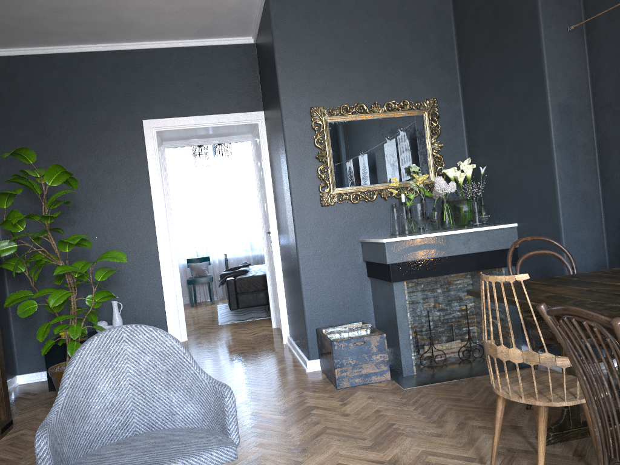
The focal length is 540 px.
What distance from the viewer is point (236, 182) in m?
9.71

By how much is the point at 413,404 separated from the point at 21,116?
13.7 ft

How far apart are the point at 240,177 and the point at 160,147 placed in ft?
12.5

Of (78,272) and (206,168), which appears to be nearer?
(78,272)

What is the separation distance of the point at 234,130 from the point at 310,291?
2.37 m

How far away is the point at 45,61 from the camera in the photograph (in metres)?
4.88

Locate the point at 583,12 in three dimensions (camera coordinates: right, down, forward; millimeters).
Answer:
(1705, -1427, 3349)

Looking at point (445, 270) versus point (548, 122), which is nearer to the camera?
point (548, 122)

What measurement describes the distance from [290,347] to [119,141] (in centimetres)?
249

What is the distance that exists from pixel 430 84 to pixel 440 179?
0.93m

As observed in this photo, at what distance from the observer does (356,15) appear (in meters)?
4.23

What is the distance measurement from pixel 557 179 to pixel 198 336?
430cm

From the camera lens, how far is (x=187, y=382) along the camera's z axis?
2.05 meters

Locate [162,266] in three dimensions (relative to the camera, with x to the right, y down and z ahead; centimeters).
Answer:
(-138, 24, 504)

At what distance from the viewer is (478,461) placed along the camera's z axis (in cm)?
237

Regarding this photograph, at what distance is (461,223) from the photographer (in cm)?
412

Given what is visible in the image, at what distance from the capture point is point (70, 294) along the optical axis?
3.77 m

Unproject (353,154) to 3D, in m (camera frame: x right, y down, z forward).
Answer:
(0.34, -0.68, 4.21)

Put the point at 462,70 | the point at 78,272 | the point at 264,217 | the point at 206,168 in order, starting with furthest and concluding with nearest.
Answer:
1. the point at 206,168
2. the point at 264,217
3. the point at 462,70
4. the point at 78,272

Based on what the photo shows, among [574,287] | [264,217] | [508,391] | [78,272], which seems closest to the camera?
[508,391]

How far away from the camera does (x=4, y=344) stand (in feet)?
15.3

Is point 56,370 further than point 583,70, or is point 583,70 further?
point 56,370

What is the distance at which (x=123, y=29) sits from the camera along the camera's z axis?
4.67 m
